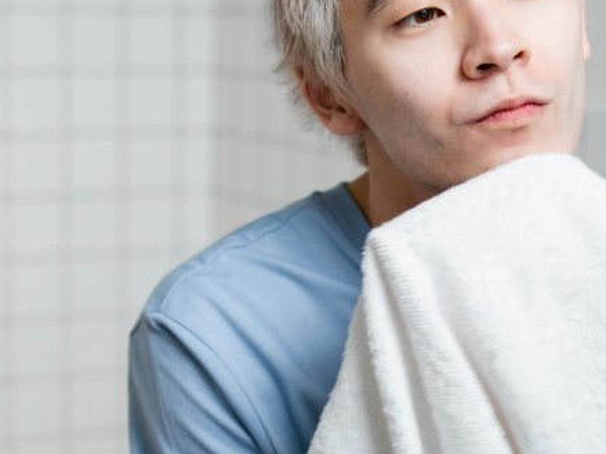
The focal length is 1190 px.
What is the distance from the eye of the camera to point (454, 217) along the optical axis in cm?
73

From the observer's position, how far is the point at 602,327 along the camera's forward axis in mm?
711

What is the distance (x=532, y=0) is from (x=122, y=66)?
1.66 meters

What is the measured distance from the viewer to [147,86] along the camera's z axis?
2.46m

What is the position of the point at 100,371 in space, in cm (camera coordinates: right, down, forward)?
(-43, 31, 247)

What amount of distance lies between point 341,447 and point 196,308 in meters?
0.19

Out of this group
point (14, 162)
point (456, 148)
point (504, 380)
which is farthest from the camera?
point (14, 162)

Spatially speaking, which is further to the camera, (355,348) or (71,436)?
(71,436)

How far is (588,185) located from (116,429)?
1.92 m

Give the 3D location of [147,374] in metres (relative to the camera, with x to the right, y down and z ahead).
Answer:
(-0.12, 0.11, 0.89)

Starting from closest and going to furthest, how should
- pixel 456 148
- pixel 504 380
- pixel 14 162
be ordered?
pixel 504 380 < pixel 456 148 < pixel 14 162

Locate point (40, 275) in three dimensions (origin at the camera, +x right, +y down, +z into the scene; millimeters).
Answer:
(-530, 98, 2368)

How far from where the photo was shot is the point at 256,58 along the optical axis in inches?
93.5

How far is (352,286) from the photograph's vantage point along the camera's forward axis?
955mm

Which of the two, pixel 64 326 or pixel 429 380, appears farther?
pixel 64 326

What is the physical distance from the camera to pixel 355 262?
0.96 m

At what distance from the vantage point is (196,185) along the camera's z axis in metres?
2.54

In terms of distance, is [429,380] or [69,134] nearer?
[429,380]

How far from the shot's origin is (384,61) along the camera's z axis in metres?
0.84

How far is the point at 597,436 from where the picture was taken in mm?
701

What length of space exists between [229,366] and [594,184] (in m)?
0.29

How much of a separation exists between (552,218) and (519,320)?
68mm

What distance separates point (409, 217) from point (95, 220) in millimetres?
1751
